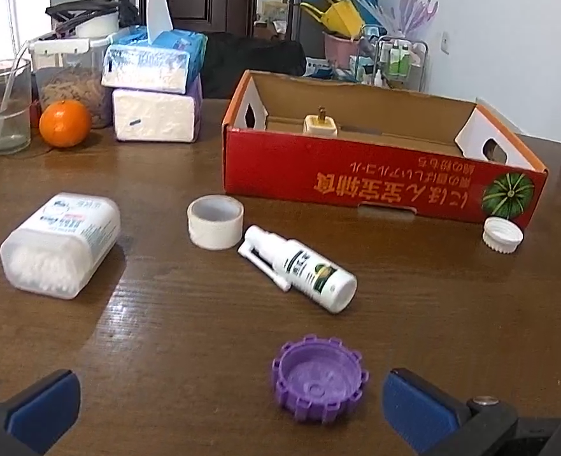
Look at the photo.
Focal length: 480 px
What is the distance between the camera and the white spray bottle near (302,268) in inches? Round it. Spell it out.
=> Thirteen inches
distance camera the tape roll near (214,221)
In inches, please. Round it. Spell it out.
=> Fourteen inches
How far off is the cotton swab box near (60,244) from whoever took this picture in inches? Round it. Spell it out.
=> Twelve inches
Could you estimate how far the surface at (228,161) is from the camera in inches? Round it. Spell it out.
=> Seventeen inches
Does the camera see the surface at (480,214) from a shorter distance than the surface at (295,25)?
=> Yes
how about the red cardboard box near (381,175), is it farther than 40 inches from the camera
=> No
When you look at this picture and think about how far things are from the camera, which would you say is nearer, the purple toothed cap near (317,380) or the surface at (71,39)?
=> The purple toothed cap near (317,380)
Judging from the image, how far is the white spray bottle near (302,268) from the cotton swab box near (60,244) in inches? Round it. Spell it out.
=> Seven inches
